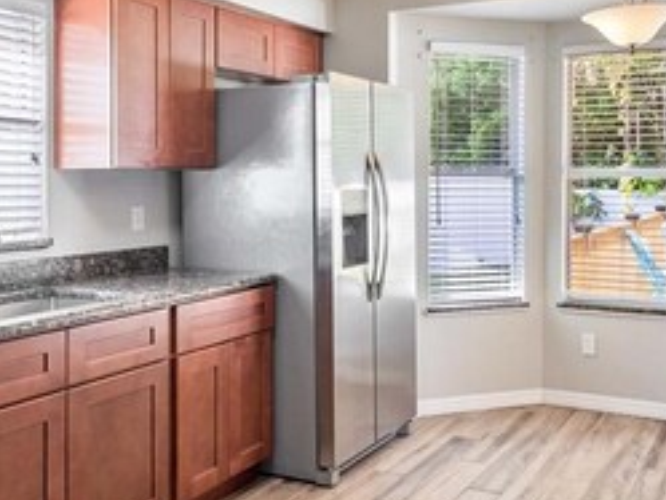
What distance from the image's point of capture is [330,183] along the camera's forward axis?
12.3ft

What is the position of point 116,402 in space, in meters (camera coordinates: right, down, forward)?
(-0.75, 0.52, 3.07)

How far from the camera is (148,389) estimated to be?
321 cm

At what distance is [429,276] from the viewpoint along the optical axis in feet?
15.9

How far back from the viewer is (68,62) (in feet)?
11.4

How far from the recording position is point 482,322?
491 centimetres

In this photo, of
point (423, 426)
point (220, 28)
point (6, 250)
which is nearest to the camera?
point (6, 250)

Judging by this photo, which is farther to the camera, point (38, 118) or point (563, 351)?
point (563, 351)

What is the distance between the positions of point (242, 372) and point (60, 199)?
106 centimetres

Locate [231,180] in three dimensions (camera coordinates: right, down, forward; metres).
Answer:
(-0.47, -0.33, 3.95)

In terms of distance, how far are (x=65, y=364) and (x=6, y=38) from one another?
4.46 ft

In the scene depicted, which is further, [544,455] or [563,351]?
[563,351]

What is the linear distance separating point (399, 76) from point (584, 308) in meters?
1.70

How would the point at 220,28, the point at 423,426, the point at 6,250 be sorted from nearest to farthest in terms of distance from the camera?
1. the point at 6,250
2. the point at 220,28
3. the point at 423,426

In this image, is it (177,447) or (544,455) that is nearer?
(177,447)

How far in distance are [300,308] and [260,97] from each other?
0.97 m

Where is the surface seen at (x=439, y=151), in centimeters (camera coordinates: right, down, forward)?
(62, -58, 480)

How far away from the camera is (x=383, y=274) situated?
4.11 metres

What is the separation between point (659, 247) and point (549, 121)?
947mm

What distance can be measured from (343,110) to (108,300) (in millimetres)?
1379

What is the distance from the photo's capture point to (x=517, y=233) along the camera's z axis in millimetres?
4916

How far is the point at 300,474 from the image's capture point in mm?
3905

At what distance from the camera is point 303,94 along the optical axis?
3.69 m
